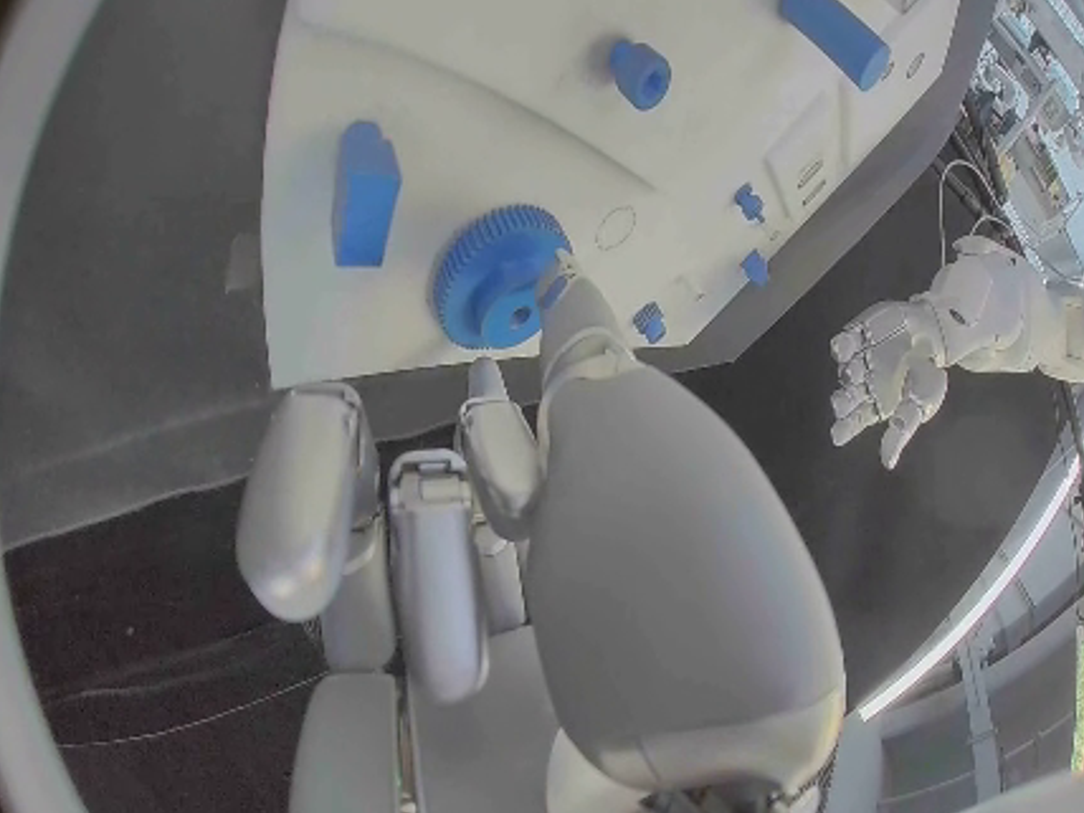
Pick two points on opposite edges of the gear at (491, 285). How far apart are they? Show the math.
Real size ≈ 5.5 cm
Edges: (466, 350), (522, 206)
Apparent size = √((522 - 466)² + (350 - 206)²) = 155 px
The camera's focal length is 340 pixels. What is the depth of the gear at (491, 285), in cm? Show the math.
Distance from the camera = focal length · real size / apparent size = 340 · 5.5 / 155 = 12.1 cm
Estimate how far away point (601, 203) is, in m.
0.139
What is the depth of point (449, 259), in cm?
11.3
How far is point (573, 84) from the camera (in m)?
0.075
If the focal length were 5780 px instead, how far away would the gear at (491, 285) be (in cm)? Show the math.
Distance from the camera = focal length · real size / apparent size = 5780 · 5.5 / 155 = 205.1 cm
